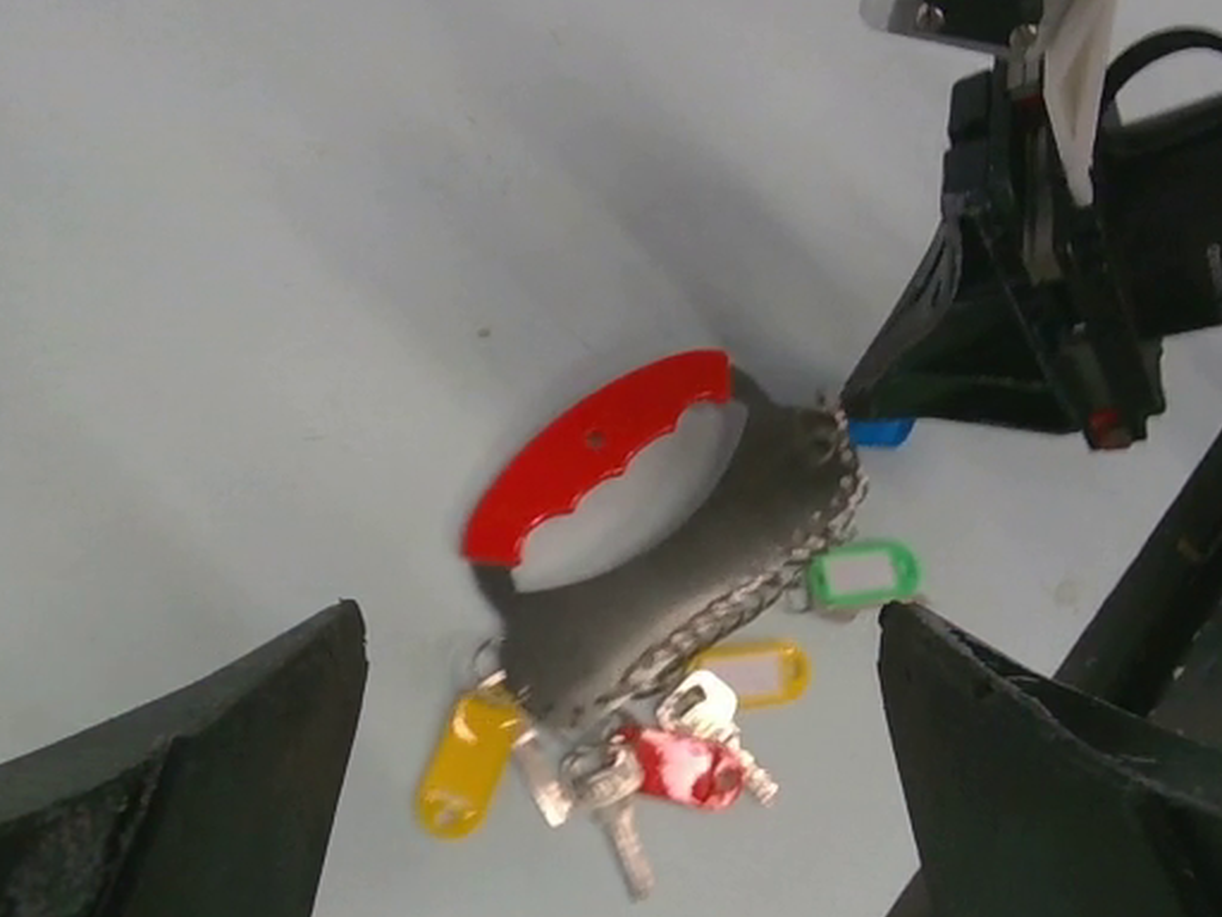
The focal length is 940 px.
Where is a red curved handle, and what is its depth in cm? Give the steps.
Pixel: (590, 442)
Edges: (564, 415), (611, 475)
Apparent size = √((611 − 564)² + (475 − 415)²) = 76 px
Real size ≈ 2.7 cm
Depth = focal length × real size ÷ apparent size = 940 × 2.7 ÷ 76 = 33.4 cm
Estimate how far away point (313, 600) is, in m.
0.293
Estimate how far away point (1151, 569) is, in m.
0.410
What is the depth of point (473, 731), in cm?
29.7
